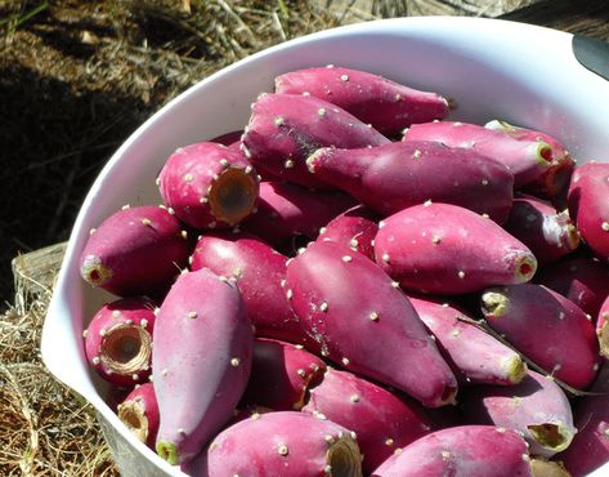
The estimated depth of the cut end of fruit seen at (233, 195) from the camera is 537 millimeters.
The range from the camera to the prickly pear fruit seen at (417, 175) is 527 millimeters.
The camera sees point (304, 360) at a depth of 503 millimeters.
The estimated depth of point (525, 161) from the camera is 550 millimeters.
Point (483, 184) is at a depth of 525 millimeters.
The distance between the lens and point (267, 170) is 550 millimeters.
